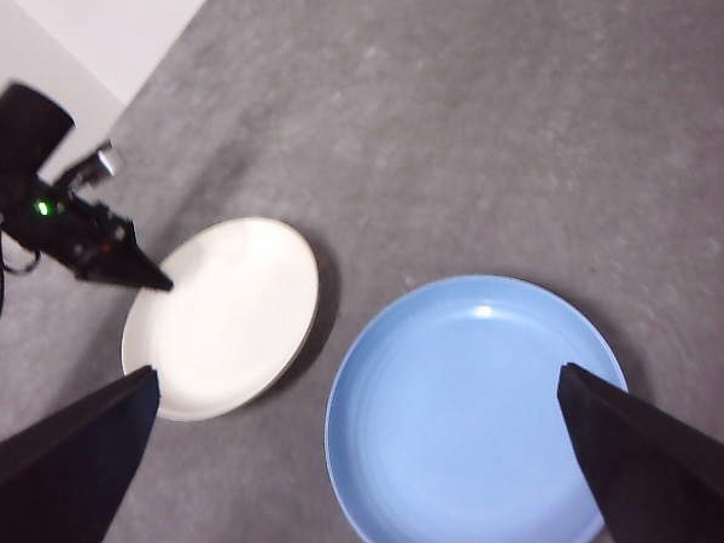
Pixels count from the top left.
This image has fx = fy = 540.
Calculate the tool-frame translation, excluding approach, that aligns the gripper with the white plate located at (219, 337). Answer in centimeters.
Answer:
Left 13.0 centimetres, down 18.6 centimetres.
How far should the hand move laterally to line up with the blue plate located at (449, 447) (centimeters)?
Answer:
Right 6.1 centimetres.
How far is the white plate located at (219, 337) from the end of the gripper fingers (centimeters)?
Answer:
Approx. 40.9 centimetres.
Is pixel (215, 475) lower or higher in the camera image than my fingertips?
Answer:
Lower.
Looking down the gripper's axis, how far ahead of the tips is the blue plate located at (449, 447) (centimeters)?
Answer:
Approx. 19.1 centimetres.
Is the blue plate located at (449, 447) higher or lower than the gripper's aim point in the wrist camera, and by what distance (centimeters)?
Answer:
Down 18.4 centimetres.
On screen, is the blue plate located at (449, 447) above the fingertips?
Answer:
No.
